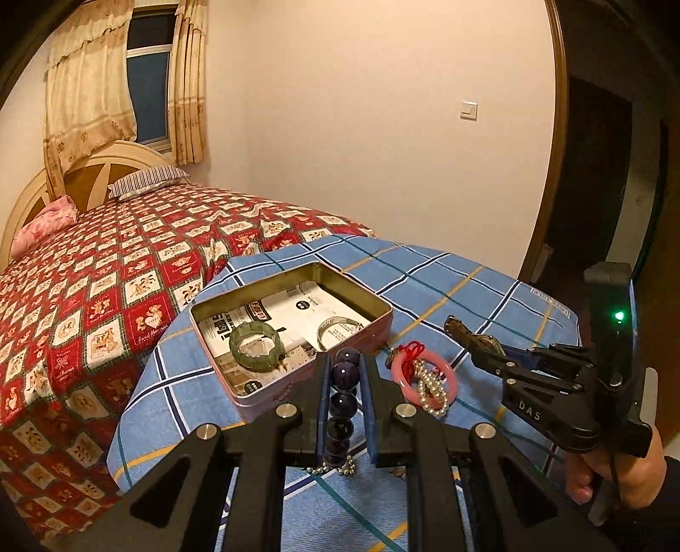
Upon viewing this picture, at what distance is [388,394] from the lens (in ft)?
0.279

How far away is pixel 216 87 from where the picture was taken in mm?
1602

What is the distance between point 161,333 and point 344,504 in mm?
355

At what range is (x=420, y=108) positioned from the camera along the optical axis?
1.093m

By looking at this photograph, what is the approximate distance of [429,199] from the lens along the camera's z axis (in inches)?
51.98

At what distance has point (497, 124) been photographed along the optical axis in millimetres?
895

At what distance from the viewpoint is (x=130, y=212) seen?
0.962 meters

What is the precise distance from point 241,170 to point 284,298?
2.420 meters

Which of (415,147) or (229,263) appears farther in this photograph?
(415,147)

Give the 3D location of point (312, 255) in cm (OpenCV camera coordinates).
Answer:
(-5.5, -6.7, 47.5)

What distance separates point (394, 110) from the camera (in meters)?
1.185

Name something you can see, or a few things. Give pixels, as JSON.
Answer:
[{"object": "dark window", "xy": [149, 72]}, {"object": "green indicator lamp", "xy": [619, 315]}]

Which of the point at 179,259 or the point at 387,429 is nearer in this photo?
the point at 387,429

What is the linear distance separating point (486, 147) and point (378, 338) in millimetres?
1226

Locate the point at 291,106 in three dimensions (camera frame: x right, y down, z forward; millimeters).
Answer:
(-387, -1407, 1586)

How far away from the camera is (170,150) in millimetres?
1595

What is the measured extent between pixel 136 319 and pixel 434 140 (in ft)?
4.690

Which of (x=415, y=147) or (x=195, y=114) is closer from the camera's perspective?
(x=415, y=147)
